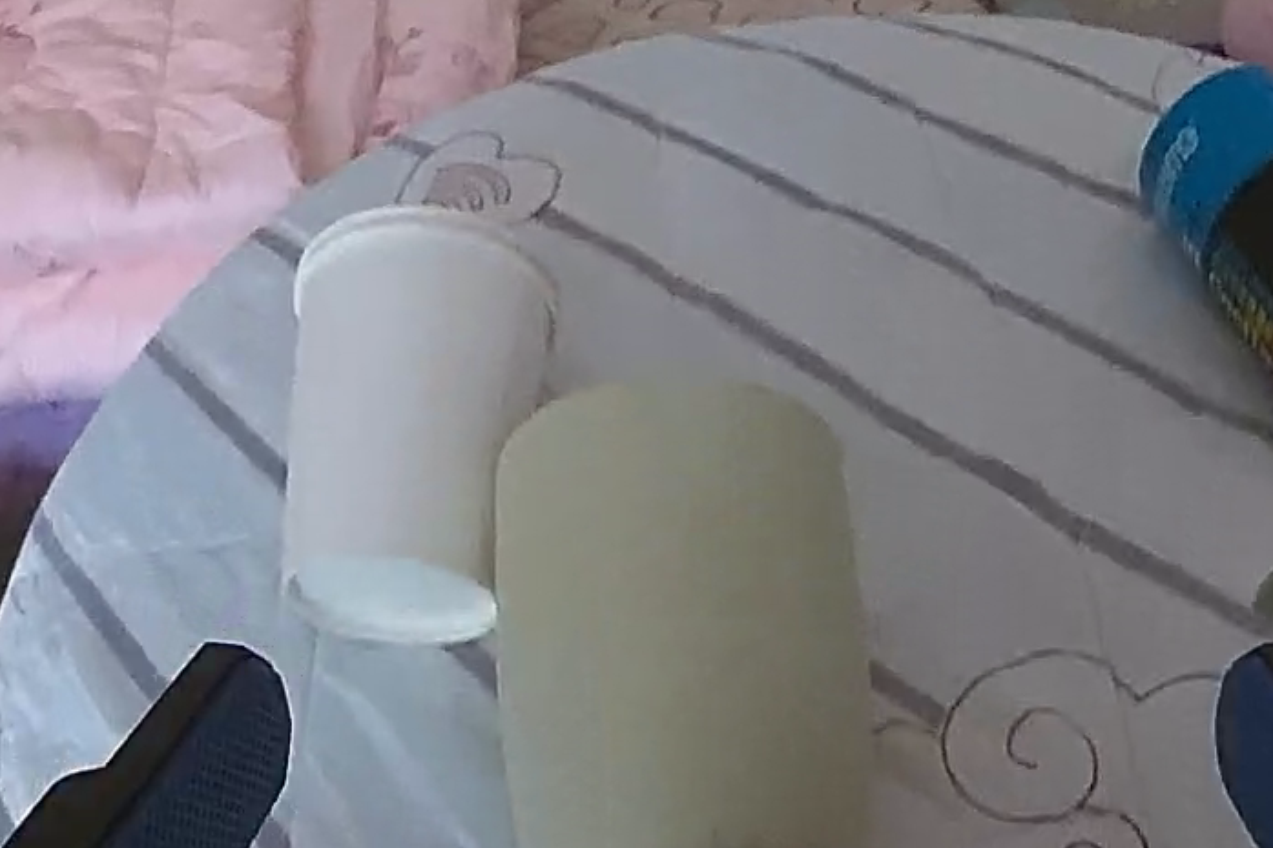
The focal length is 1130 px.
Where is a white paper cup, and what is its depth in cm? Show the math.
Position in the image: (420, 309)
Edges: (408, 643), (430, 208)
Apparent size = √((430 - 408)² + (643 - 208)²) = 436 px
Real size ≈ 10.6 cm
Distance from the camera = focal length · real size / apparent size = 1130 · 10.6 / 436 = 27.5 cm
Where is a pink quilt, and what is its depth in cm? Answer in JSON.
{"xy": [86, 70], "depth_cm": 82.1}
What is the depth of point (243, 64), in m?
0.827
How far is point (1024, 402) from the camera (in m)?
0.307
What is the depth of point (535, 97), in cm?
42.8
